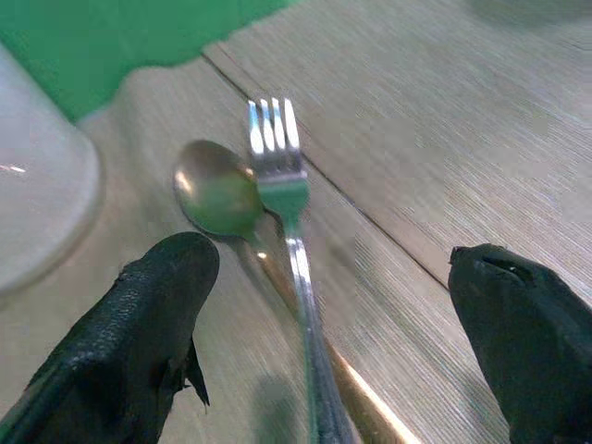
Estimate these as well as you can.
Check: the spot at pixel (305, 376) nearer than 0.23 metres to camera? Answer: Yes
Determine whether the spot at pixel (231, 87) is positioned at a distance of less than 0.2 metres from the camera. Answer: No
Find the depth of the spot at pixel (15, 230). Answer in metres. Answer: 0.171 metres
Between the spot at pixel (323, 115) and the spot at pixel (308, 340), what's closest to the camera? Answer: The spot at pixel (308, 340)
